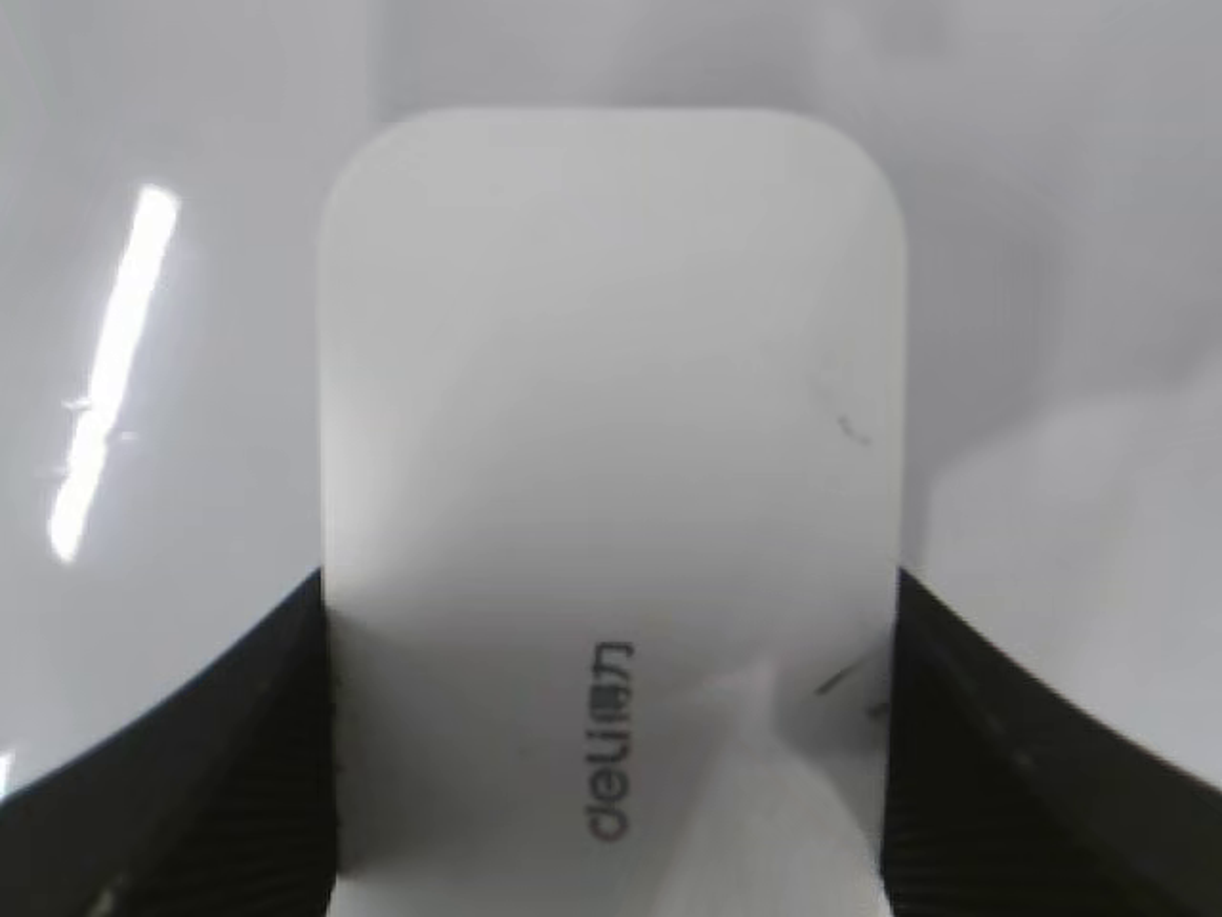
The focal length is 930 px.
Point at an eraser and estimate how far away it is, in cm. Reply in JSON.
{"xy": [611, 497], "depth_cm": 9.8}
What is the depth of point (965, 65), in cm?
14.0
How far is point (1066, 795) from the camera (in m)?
0.069
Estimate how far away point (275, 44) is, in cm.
14.9
